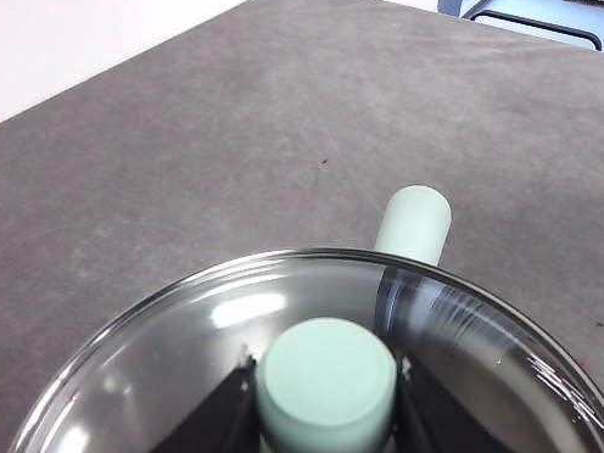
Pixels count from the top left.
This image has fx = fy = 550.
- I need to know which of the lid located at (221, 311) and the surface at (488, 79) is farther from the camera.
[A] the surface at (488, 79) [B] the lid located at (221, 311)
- [A] the surface at (488, 79)
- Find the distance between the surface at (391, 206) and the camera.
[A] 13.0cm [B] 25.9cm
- [B] 25.9cm
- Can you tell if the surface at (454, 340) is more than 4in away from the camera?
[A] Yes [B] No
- [A] Yes
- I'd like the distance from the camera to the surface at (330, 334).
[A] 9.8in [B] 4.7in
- [B] 4.7in
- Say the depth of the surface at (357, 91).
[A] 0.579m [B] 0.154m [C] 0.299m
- [A] 0.579m
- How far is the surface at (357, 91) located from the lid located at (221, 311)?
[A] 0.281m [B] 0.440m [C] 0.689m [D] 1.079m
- [B] 0.440m
